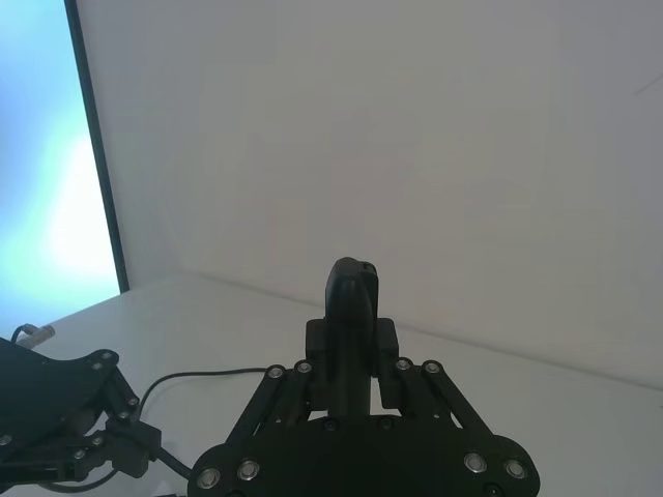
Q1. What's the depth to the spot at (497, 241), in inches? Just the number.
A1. 21.8

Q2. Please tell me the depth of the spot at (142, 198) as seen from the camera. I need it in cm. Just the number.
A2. 92.5

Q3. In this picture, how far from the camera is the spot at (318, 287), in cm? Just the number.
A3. 75.4

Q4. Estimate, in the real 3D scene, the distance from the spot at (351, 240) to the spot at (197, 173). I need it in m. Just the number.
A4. 0.354

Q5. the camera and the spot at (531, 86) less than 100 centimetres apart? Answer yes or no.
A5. Yes.

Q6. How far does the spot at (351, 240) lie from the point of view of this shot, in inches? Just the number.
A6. 26.4

